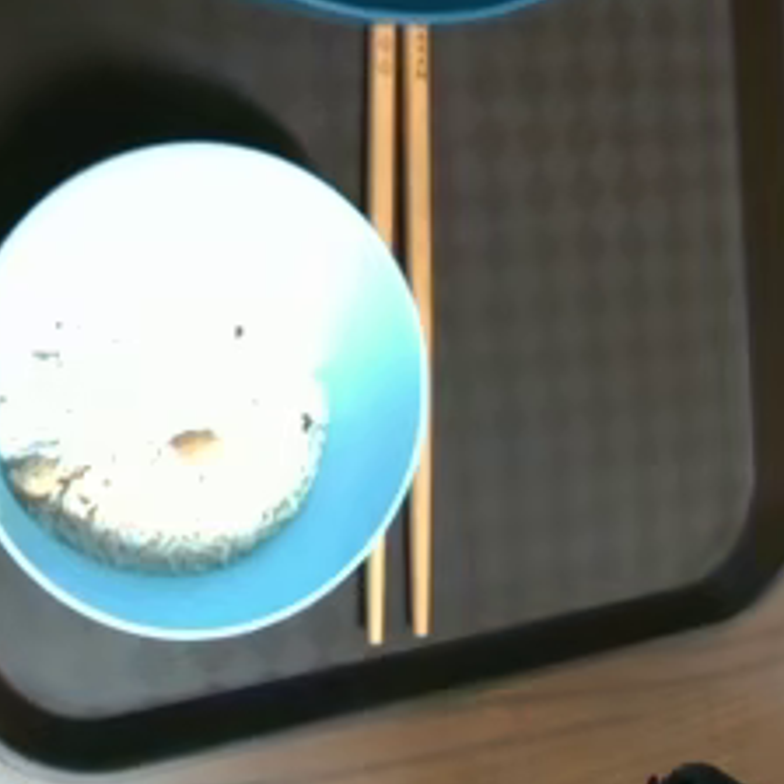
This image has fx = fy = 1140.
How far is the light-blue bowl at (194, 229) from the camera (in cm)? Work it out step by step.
Real span ≈ 12.3 cm
Edge pixels: (190, 145), (190, 638)
Span in pixels = 638 − 145 = 493 px
Distance = focal length × real span ÷ span in pixels = 1140 × 12.3 ÷ 493 = 28.4 cm
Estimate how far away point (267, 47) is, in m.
0.327
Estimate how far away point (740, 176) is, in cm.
39.4
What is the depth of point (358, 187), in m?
0.340
